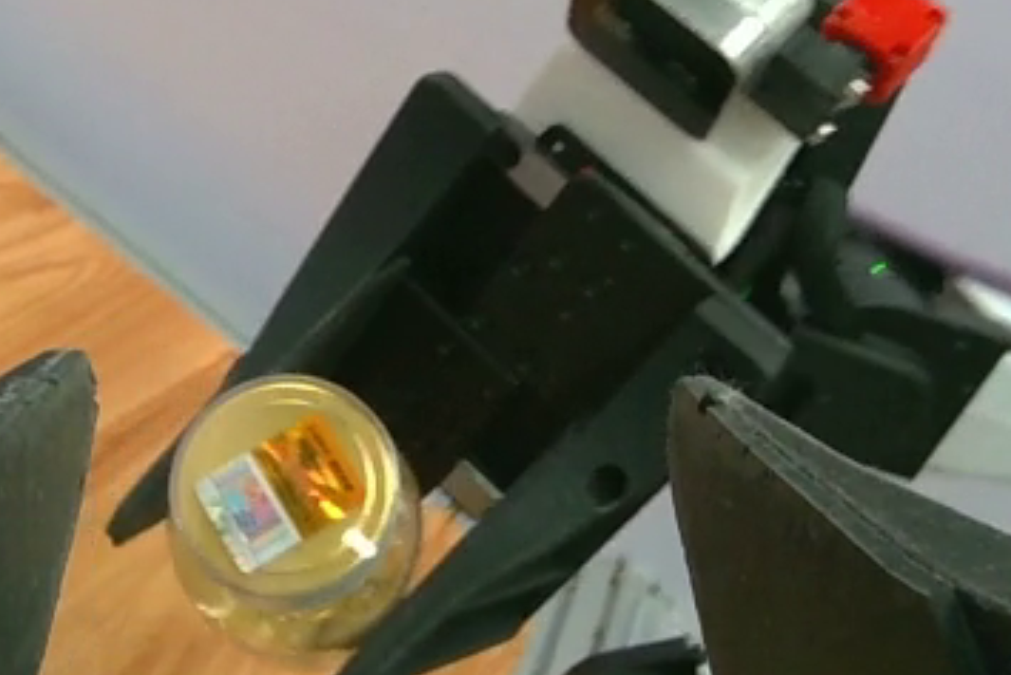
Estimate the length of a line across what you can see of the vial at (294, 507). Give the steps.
Physical span ≈ 5.2 cm
Opposite edges: (294, 377), (294, 659)
Span in pixels = 659 - 377 = 282 px
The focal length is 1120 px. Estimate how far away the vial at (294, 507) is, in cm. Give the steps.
Distance = focal length × physical span / span in pixels = 1120 × 5.2 / 282 = 20.7 cm
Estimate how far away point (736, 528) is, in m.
0.120
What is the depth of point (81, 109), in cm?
84.7
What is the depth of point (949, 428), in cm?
33.4
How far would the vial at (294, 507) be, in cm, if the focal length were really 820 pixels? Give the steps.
Distance = focal length × physical span / span in pixels = 820 × 5.2 / 282 = 15.1 cm
